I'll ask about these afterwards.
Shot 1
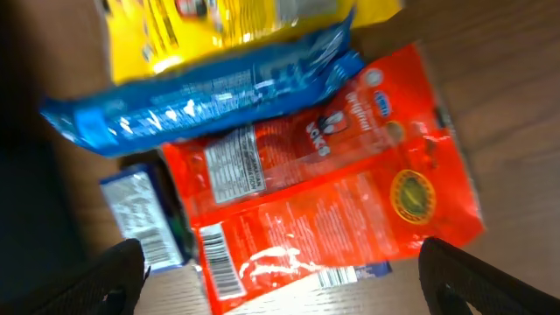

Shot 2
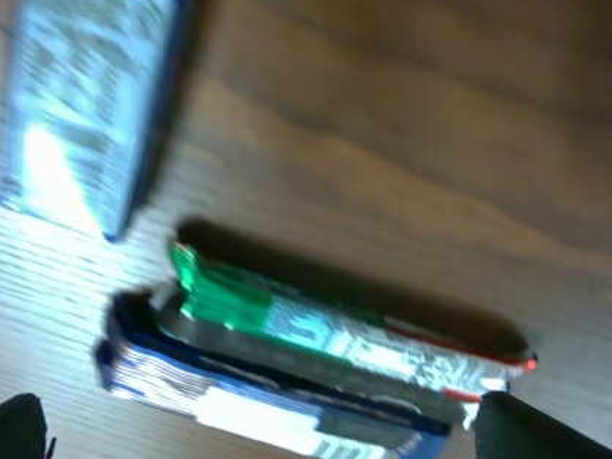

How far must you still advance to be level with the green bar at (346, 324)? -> Around 5.9 centimetres.
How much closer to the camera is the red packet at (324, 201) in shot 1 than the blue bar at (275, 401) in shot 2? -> 2.5 centimetres.
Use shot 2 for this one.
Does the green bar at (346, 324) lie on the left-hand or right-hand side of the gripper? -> Right.
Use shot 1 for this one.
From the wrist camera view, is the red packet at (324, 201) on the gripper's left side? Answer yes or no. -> No.
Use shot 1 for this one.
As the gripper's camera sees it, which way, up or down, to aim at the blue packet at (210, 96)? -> Up.
